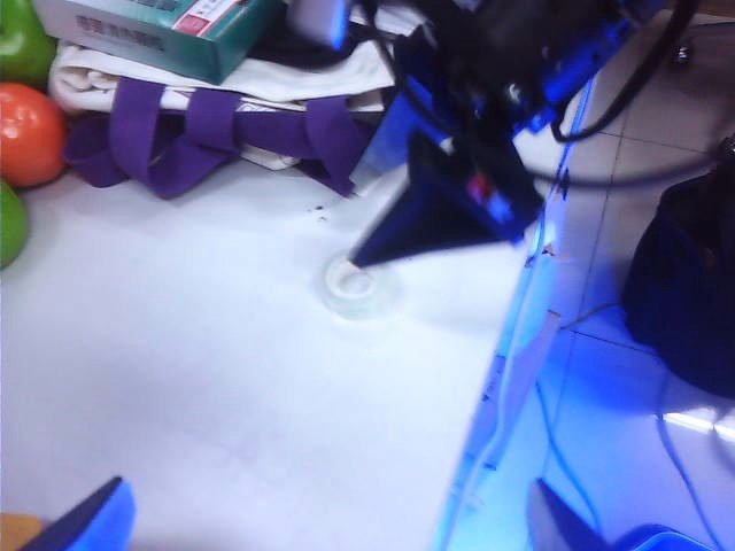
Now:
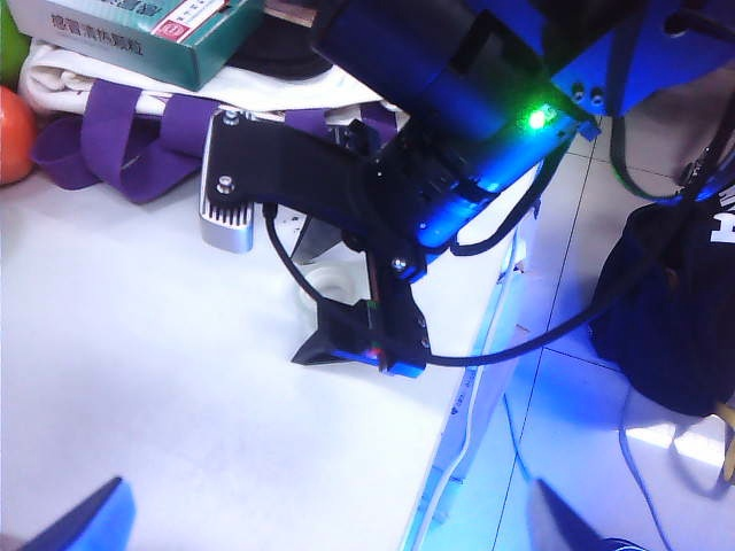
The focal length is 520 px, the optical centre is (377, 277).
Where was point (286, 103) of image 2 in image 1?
[306, 92]
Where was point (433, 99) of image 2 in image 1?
moved
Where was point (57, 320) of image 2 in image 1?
[93, 315]
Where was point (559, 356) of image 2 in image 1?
[593, 341]
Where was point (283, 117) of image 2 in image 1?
[304, 107]
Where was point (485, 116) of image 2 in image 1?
moved
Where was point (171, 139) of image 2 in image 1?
[196, 133]
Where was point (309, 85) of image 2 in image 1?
[328, 73]
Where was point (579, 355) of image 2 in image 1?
[613, 339]
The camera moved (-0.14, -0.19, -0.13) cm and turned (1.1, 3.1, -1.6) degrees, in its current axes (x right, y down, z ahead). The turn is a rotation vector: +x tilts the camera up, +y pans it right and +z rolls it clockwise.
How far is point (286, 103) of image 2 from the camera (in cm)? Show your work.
Same point in image 1: (306, 92)
Lens distortion: small
With the camera's turn undone = (306, 92) rotated by (-1.1, -3.1, 1.6) degrees = (283, 99)
Shift in y = 99 - 103 = -4 px, too small to triangulate
Depth ≈ 38.9 cm
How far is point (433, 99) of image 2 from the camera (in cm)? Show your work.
Same point in image 1: it moved, so can't triangulate
Depth ≈ 20.1 cm
